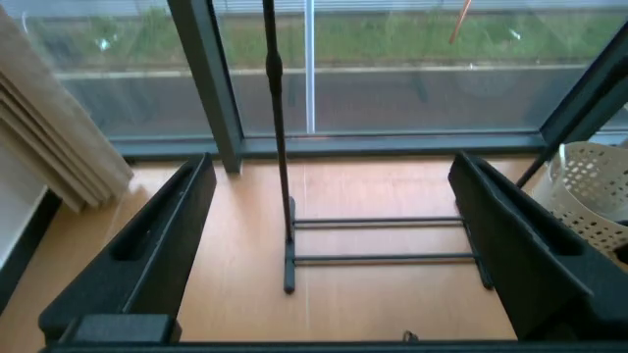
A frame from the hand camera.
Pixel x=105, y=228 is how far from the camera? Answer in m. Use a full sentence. The camera is separated from pixel x=105, y=228 by 1.325 metres.
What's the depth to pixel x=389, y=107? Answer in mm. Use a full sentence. The z-distance from the camera to pixel x=389, y=107 is 1423 millimetres.
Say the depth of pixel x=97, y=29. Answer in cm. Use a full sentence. In camera coordinates, pixel x=97, y=29 has a depth of 107.8 centimetres.
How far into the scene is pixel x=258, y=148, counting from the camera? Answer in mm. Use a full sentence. Seen from the camera, pixel x=258, y=148 lies at a depth of 1518 millimetres.
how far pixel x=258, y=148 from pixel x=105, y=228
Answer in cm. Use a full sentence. Between pixel x=258, y=148 and pixel x=105, y=228, the distance is 73.0 centimetres.
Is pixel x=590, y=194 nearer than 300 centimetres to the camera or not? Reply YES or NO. YES
